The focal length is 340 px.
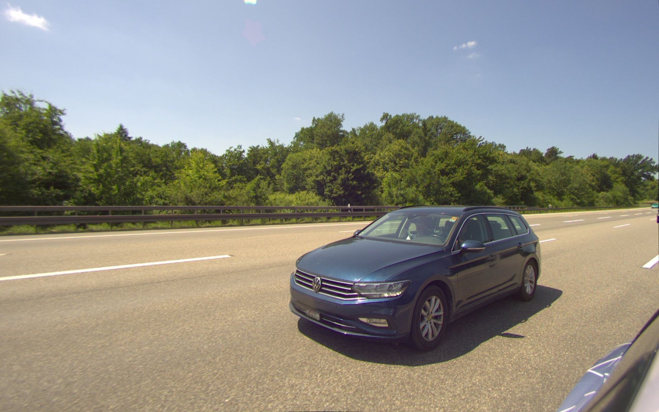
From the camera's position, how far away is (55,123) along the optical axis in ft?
70.8

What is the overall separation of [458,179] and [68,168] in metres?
43.6

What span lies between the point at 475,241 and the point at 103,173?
21726 millimetres

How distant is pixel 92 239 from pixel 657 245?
20247 mm

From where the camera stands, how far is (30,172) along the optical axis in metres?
18.4

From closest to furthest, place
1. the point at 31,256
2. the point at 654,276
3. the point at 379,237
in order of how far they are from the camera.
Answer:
1. the point at 379,237
2. the point at 654,276
3. the point at 31,256

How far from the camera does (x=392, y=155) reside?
60825 millimetres

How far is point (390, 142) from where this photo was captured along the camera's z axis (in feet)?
203

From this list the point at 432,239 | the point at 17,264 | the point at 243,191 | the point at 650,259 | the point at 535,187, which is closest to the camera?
the point at 432,239

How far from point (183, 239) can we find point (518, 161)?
67.8 metres

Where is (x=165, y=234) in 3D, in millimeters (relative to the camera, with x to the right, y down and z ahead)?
(-6737, 1303, 14365)

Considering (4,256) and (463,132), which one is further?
(463,132)

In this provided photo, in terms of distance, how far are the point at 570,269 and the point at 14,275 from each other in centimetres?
1163

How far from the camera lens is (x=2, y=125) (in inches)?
676

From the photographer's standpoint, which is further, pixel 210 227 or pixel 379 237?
pixel 210 227

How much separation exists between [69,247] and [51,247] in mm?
488

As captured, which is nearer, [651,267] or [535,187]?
[651,267]

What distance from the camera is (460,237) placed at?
409cm

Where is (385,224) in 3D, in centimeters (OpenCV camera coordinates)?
(96, 34, 542)

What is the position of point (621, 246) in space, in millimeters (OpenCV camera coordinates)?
(10327, 1493, 11865)

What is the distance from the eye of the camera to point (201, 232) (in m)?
15.4

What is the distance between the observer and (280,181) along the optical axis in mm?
76672

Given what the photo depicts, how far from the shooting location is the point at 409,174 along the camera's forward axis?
43777 millimetres
